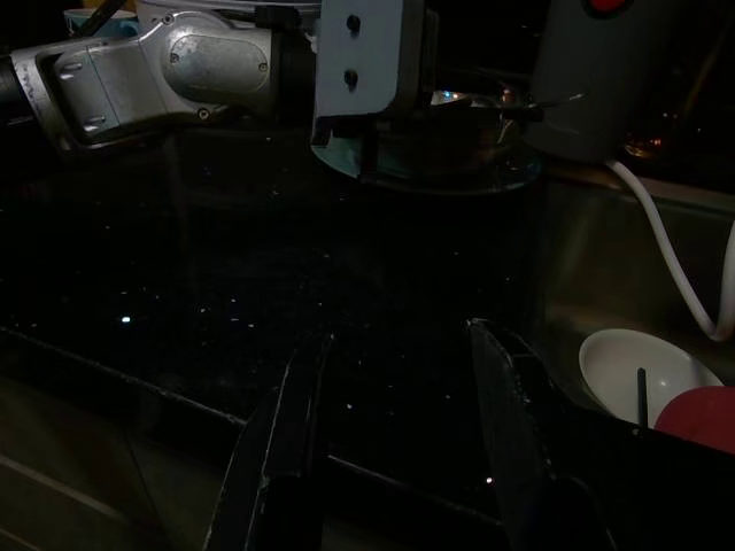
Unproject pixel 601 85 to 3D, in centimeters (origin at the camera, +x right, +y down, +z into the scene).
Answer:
(22.4, -16.7, 43.6)

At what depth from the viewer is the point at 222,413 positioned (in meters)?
0.196

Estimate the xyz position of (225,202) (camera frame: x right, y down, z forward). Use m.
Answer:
(-0.105, -0.046, 0.356)

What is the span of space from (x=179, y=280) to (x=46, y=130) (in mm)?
99

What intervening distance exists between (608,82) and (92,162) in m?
0.432

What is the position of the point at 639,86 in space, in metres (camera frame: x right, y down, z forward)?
(0.259, -0.166, 0.435)

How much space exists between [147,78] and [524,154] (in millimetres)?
325

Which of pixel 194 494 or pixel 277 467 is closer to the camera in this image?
pixel 277 467

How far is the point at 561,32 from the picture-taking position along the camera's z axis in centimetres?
43.6

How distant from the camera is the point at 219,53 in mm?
228

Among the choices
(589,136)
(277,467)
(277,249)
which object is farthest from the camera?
(589,136)

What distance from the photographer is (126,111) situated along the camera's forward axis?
230 mm

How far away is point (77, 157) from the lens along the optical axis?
0.228 m

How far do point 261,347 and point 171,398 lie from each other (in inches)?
1.88

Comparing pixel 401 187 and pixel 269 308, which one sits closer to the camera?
pixel 269 308

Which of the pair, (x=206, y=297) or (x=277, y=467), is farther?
(x=206, y=297)

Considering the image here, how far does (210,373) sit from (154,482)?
0.253 ft

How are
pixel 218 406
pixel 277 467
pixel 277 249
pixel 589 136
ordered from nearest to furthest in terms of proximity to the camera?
pixel 277 467
pixel 218 406
pixel 277 249
pixel 589 136

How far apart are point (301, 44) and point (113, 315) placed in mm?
171

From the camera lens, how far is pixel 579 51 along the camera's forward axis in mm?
430

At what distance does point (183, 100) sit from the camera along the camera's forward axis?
238 millimetres

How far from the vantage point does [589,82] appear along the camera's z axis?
1.435 ft

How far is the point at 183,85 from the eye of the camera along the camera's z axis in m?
0.232
